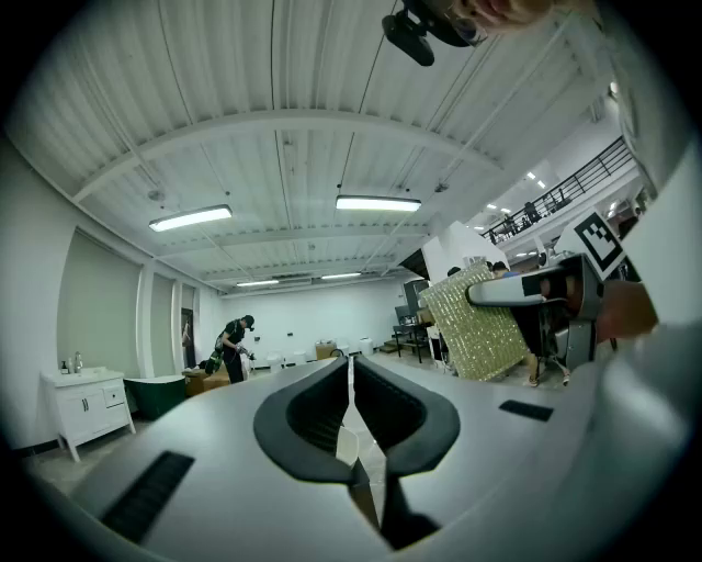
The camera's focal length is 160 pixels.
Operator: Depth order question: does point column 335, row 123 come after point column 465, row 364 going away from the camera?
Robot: yes
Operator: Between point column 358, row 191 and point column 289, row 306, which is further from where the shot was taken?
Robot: point column 289, row 306
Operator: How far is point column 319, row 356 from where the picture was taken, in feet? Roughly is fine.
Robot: 16 feet
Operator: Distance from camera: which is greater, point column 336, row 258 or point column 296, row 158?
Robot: point column 336, row 258
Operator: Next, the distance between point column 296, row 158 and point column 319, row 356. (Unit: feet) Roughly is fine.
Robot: 16 feet
